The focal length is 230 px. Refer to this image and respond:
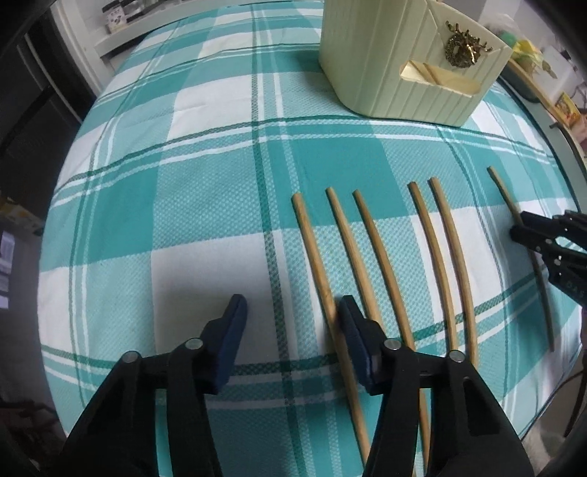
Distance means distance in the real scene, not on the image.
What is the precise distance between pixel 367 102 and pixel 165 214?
177 millimetres

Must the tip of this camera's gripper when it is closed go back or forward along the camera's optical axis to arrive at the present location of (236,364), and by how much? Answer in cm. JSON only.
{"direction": "back", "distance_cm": 2.1}

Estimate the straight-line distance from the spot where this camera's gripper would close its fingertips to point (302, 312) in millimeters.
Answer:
13

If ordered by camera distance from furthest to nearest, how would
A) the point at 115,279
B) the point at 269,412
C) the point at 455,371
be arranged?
the point at 115,279
the point at 269,412
the point at 455,371

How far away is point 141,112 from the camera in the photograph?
0.566 ft

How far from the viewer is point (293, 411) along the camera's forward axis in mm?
102

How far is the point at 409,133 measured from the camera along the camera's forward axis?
0.16 m

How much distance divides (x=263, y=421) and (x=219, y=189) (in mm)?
148

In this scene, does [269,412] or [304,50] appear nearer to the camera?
[269,412]

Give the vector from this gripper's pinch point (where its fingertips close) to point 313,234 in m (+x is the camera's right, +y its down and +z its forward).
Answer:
(0.013, -0.040, 0.002)

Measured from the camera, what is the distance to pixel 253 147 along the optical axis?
0.503 ft

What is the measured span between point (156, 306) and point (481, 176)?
288mm

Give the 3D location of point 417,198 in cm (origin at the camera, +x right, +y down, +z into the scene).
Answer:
(8.9, -3.2, 14.1)

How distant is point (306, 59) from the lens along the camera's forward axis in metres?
0.20

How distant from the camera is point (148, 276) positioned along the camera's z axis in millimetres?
124

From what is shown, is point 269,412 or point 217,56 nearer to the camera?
point 269,412

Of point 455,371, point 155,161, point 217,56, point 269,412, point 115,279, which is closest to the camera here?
point 455,371

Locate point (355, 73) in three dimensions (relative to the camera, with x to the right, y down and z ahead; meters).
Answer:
(0.050, -0.132, 0.136)

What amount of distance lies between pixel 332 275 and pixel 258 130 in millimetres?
120

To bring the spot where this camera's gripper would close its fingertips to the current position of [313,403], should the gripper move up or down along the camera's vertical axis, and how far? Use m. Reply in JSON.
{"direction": "down", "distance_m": 0.055}

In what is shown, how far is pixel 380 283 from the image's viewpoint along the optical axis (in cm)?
12.5

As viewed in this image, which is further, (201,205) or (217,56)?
(217,56)

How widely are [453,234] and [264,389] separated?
0.16m

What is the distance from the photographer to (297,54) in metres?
0.20

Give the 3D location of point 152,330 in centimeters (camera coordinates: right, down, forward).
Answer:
(-8.7, 5.4, 11.4)

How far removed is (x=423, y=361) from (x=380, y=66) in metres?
0.18

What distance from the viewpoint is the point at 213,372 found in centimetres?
6.6
